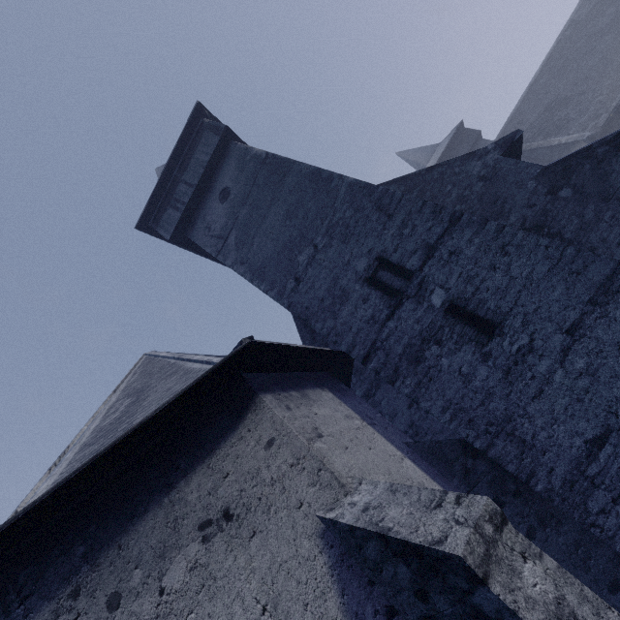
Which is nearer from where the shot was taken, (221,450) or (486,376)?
(221,450)

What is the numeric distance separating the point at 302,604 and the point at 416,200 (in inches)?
246

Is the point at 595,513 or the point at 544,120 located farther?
the point at 544,120

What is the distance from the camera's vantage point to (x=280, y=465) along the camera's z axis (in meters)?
3.84

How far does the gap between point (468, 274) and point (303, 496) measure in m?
4.33

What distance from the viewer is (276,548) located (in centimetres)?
328

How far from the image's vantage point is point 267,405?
438cm

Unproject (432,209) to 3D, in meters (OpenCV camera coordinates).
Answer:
(2.32, -1.90, 5.88)

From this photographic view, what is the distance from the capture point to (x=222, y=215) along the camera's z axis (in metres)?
9.11

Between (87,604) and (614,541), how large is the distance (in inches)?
243

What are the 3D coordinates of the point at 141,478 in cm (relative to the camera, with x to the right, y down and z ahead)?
(-211, 211, 388)

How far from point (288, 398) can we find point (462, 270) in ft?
12.1

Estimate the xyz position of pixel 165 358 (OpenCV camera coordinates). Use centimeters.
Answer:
(-333, 113, 713)

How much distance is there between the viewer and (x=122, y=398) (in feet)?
19.8

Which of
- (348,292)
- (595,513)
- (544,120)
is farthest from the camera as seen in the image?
(544,120)

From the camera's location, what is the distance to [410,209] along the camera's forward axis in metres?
6.11

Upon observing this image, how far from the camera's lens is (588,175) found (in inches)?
254

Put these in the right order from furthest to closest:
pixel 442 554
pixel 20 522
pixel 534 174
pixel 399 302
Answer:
1. pixel 534 174
2. pixel 399 302
3. pixel 20 522
4. pixel 442 554

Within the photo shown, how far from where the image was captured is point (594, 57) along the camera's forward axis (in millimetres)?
18281

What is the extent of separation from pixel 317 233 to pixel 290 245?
774mm

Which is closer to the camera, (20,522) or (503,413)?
(20,522)

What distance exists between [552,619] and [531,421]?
293cm

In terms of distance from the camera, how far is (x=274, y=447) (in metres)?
3.99
